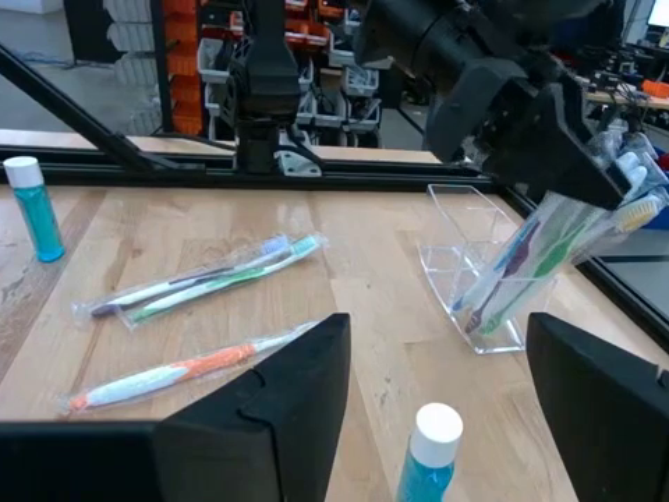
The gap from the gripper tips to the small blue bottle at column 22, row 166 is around 418 mm.
